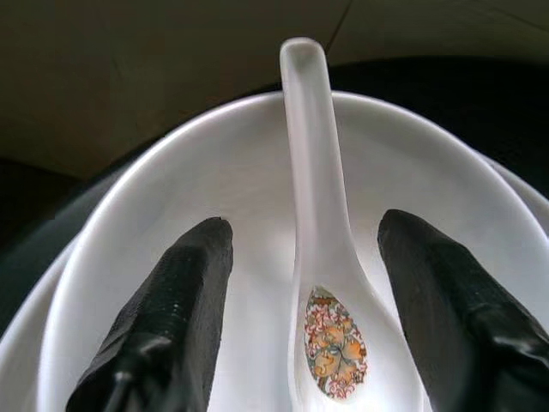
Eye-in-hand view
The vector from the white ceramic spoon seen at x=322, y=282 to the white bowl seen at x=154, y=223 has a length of seven centimetres.
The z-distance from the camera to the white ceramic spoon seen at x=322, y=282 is fourteen centimetres.
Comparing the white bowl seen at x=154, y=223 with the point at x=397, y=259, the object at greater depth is the white bowl seen at x=154, y=223.
